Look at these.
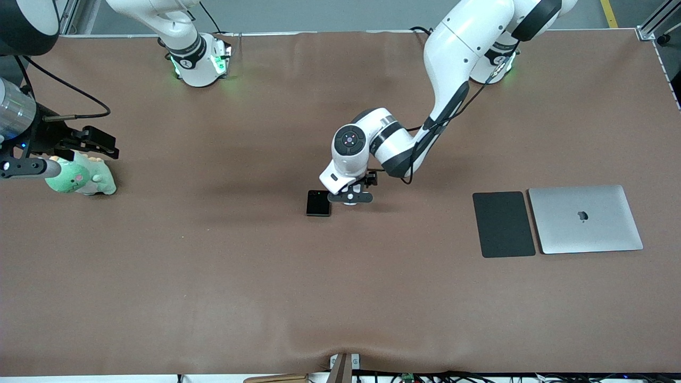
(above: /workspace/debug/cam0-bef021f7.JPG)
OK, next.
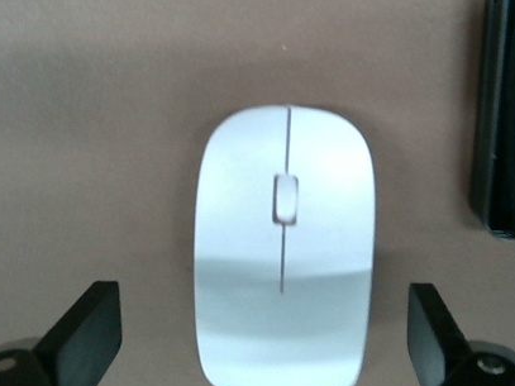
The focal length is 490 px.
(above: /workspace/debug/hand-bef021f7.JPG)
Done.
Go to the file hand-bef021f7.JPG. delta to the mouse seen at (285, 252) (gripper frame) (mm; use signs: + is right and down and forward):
7, -25, -13
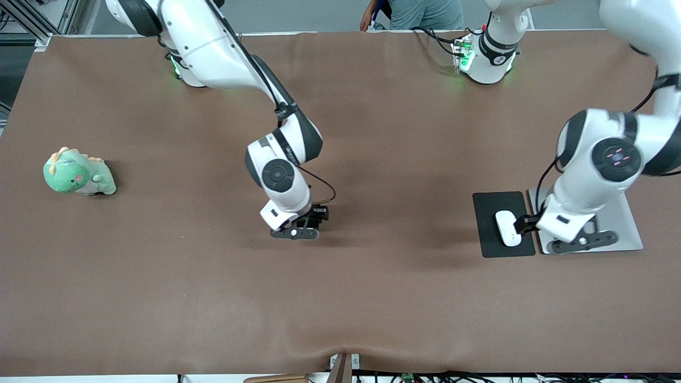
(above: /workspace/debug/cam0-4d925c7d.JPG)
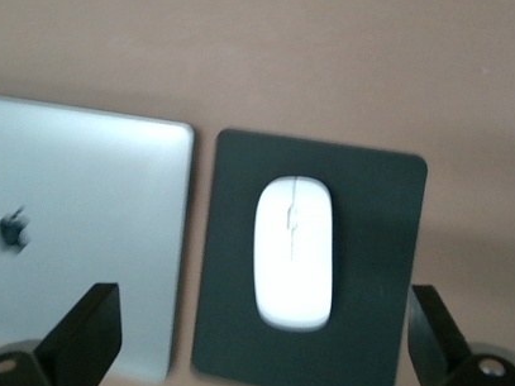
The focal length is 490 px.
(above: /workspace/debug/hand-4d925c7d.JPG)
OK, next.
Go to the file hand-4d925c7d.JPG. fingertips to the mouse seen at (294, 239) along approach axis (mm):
190
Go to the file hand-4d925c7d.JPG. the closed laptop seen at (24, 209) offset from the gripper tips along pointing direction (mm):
240
